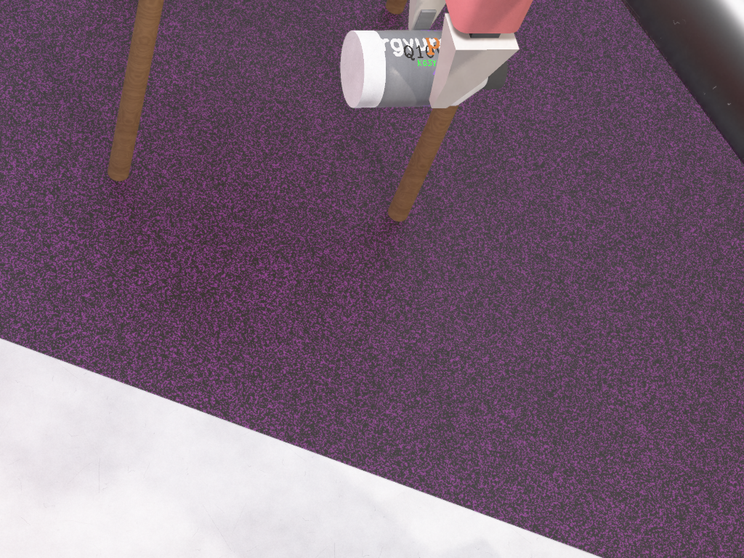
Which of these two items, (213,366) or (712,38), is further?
(213,366)

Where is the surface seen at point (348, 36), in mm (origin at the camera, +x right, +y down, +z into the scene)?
(-16, -163, 1061)

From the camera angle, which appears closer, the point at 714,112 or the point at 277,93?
the point at 714,112

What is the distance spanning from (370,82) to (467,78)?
0.069m

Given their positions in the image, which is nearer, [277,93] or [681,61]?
[681,61]

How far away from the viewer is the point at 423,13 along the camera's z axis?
1.064 metres

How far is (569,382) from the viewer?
6.765 ft

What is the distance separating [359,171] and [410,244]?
13.2 cm

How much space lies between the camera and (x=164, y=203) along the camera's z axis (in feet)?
6.751

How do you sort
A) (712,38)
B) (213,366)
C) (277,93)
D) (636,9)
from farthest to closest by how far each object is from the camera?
1. (277,93)
2. (213,366)
3. (636,9)
4. (712,38)

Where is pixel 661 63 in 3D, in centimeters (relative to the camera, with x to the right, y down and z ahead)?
(44.7, -33.3, 242.9)

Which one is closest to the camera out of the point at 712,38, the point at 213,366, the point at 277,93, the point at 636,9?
the point at 712,38

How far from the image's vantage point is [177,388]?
1.914 meters

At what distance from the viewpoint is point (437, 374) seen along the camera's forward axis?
201.8 centimetres

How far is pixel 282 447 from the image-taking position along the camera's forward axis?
1.204 metres

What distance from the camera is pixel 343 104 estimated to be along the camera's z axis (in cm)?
222.5

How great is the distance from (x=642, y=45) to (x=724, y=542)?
83.1cm

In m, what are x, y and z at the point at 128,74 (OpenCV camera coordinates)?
(-0.293, -0.246, 1.890)

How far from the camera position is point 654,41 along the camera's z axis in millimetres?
781

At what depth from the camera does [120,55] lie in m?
2.174

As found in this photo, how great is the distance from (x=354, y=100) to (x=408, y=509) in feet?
1.090

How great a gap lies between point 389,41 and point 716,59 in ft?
1.136

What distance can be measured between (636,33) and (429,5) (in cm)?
145.5
